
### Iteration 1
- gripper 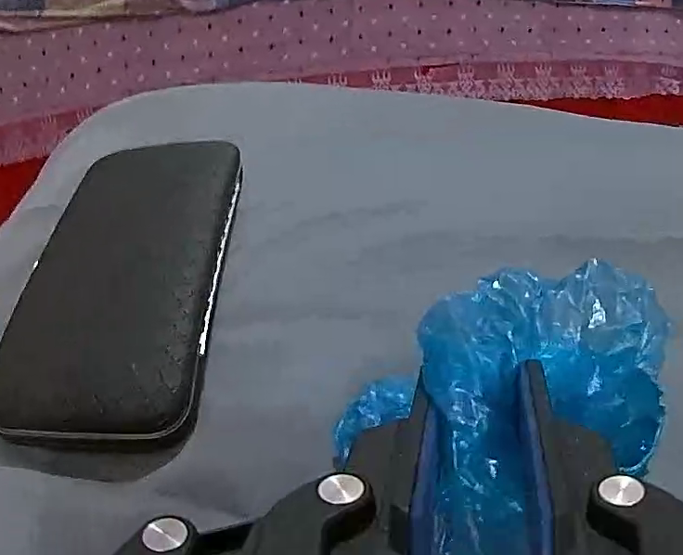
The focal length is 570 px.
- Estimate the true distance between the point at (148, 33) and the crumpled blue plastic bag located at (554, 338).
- approx. 91.5 centimeters
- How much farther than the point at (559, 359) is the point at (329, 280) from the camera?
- approx. 10.1 centimeters
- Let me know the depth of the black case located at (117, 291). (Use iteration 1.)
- approx. 19.5 centimeters
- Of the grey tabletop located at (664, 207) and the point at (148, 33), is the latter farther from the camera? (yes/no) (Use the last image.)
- yes

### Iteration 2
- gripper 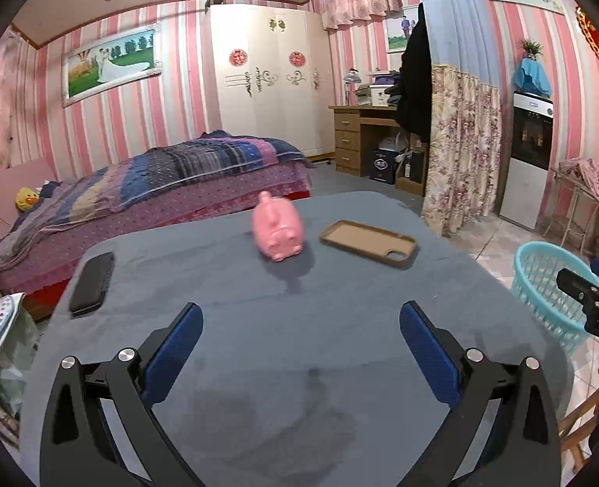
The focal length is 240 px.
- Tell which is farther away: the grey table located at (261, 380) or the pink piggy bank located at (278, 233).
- the pink piggy bank
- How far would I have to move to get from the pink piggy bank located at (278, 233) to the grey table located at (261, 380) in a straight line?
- approx. 19.1 centimeters
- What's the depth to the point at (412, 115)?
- approx. 142.5 centimeters
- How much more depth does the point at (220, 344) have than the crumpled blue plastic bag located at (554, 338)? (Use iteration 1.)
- approx. 8.0 centimeters
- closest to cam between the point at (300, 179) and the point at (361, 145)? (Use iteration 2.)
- the point at (300, 179)
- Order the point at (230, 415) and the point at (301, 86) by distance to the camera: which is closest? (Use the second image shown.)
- the point at (230, 415)
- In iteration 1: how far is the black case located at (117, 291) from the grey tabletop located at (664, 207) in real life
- approx. 23.1 centimeters
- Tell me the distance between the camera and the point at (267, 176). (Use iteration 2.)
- approx. 123.9 centimeters
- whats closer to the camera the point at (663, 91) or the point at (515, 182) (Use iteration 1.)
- the point at (515, 182)
